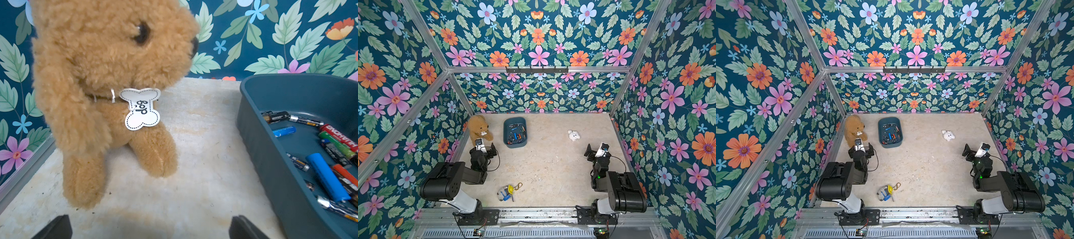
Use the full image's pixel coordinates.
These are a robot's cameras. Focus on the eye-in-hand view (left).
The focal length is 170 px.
To get my fingers lined up with the brown teddy bear at column 101, row 53, which way and how far do I move sideways? Answer: left 4.0 cm
on the wrist cam picture how far up or down is the brown teddy bear at column 101, row 53 from where the fingers aim Answer: up 7.6 cm
Along the approach direction, how far must the gripper still advance to reach the brown teddy bear at column 101, row 53? Answer: about 7.4 cm
